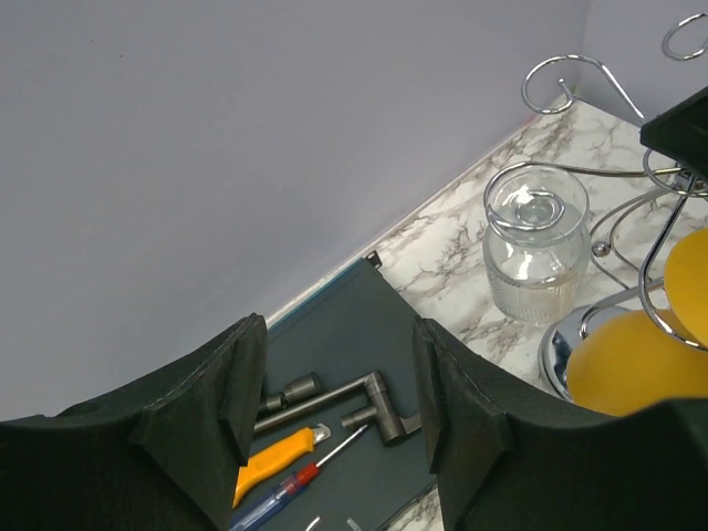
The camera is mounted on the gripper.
**Question:** To keep away from the screwdriver at (291, 487), should the gripper head left or head right?
**Answer:** right

**Question:** Hey, the place where the dark tool tray at (350, 332) is: how would the screwdriver at (291, 487) have to move to get there, in the camera's left/right, up/down and forward/back? Give it in mm. No need to be exact. Count left and up and forward as positive.
**Answer:** [-64, 160, 96]

